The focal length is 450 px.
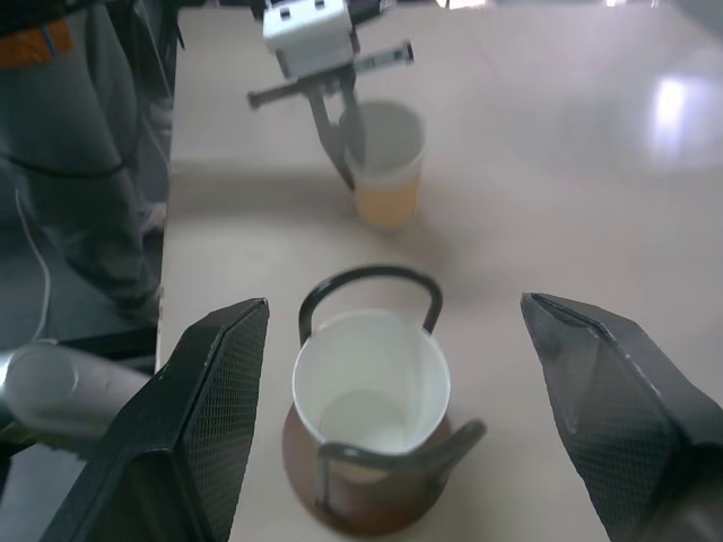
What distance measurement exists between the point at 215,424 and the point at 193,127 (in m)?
0.462

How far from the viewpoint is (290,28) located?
222mm

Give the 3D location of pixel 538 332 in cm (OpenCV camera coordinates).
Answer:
(3.9, 1.3, 9.5)

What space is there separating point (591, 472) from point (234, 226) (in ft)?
1.163

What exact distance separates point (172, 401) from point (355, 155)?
30.5 centimetres

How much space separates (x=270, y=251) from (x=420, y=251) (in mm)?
127

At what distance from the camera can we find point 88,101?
2.392ft

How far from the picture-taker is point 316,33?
22.5 centimetres

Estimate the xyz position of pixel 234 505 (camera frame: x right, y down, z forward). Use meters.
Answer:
(-0.021, 0.040, 0.076)

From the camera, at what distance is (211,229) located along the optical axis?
0.386 metres

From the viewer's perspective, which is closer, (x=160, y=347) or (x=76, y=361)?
(x=160, y=347)

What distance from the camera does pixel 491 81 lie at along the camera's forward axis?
0.556 m

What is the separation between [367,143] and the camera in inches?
13.80

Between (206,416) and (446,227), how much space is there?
35.7 centimetres

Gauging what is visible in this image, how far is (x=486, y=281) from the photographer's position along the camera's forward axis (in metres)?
0.366

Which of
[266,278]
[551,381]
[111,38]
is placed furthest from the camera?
[111,38]

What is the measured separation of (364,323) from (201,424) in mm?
174

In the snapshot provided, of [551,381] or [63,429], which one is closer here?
[551,381]

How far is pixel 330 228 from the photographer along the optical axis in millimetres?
393

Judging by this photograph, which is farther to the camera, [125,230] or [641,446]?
[125,230]

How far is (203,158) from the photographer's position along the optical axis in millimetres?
440

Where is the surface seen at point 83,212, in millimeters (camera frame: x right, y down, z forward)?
(-511, -110, 830)

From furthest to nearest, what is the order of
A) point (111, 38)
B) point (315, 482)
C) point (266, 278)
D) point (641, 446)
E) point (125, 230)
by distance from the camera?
point (125, 230) → point (111, 38) → point (266, 278) → point (315, 482) → point (641, 446)
